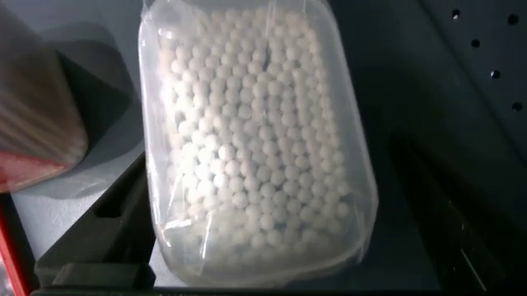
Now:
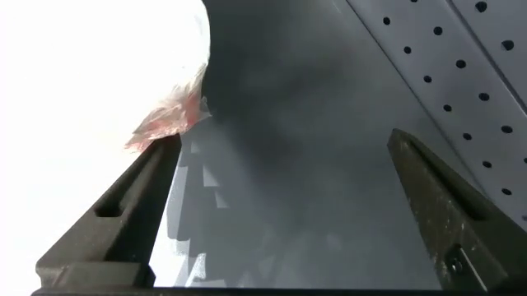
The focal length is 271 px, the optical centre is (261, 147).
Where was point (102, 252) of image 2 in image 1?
on the gripper
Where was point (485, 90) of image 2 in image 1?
out of view
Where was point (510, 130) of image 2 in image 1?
out of view
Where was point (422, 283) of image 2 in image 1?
out of view
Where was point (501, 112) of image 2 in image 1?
out of view
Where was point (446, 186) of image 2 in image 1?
on the gripper
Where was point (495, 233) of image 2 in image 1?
on the gripper
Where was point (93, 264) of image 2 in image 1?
on the gripper
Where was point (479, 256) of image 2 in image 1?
on the gripper
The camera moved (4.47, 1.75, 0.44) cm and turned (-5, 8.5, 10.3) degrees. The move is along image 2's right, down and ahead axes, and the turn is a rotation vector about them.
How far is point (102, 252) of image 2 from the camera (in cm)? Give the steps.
In image 1: it moves with the camera, so can't triangulate
Depth by eye ≈ 7.2 cm
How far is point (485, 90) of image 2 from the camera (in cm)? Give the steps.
In image 1: out of view, so can't triangulate
Depth by eye ≈ 14.4 cm
